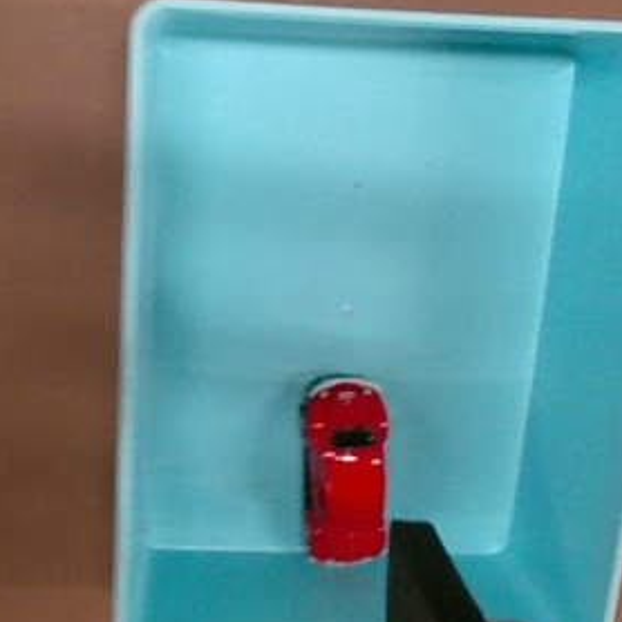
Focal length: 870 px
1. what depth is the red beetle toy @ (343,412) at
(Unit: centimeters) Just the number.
46.0
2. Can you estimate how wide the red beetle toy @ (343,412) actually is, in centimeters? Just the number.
4.3
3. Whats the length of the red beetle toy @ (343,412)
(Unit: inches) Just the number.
4.1
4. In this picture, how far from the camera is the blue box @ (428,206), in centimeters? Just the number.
46.6
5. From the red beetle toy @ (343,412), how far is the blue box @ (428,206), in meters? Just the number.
0.119
